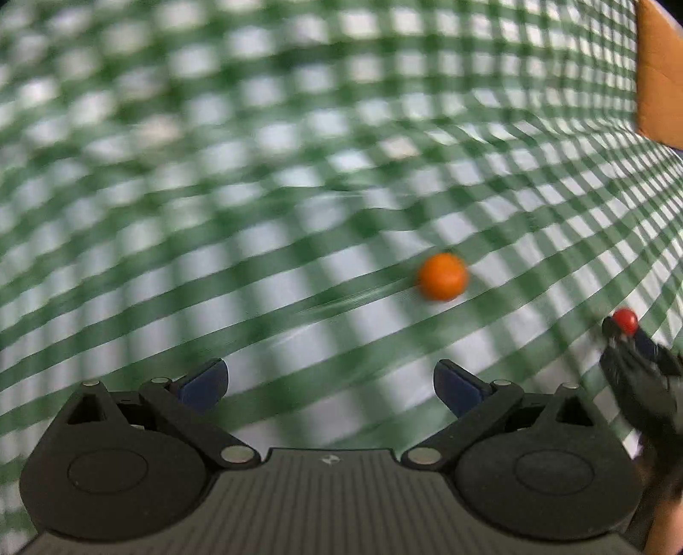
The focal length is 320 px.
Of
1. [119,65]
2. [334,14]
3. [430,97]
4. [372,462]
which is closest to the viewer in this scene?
[372,462]

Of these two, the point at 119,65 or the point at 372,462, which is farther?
the point at 119,65

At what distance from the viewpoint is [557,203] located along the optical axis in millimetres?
305

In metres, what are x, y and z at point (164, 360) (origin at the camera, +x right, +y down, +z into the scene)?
(-0.137, 0.062, 0.229)

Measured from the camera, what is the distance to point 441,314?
24.4 centimetres

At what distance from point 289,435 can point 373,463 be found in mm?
163

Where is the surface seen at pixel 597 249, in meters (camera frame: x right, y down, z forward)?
(0.302, -0.040, 0.268)

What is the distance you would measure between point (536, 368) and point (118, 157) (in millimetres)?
440

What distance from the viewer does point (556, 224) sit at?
0.938ft

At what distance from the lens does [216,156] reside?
29.8 cm

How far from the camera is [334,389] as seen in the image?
0.217 m

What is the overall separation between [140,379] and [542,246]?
15.49 inches

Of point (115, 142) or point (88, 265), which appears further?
point (88, 265)

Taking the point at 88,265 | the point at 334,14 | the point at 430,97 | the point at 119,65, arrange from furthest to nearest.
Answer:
the point at 430,97
the point at 88,265
the point at 334,14
the point at 119,65

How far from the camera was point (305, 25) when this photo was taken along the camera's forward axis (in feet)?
0.819

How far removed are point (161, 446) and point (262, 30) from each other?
0.348 metres

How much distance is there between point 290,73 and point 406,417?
0.341 m

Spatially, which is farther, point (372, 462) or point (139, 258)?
point (139, 258)

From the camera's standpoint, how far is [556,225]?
0.286 meters

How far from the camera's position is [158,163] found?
27.8 cm

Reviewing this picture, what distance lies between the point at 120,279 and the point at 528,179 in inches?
18.69

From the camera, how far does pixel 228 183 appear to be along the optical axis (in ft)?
0.971

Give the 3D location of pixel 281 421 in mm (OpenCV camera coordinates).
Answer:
(-37, 96, 206)
